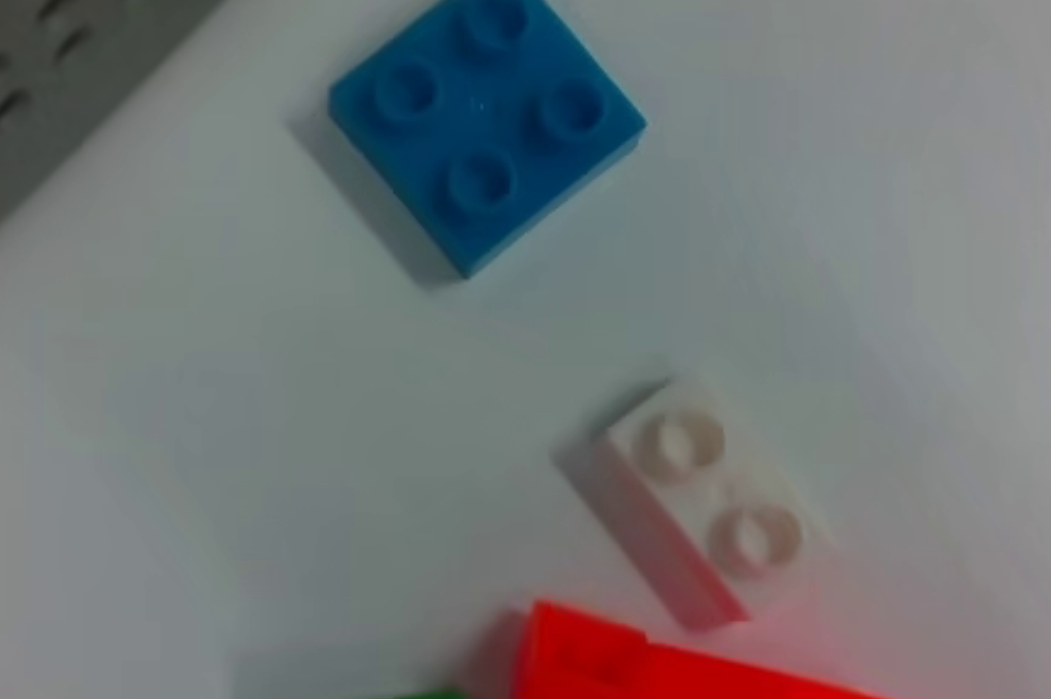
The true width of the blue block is 32 mm.
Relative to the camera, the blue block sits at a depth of 198 mm.
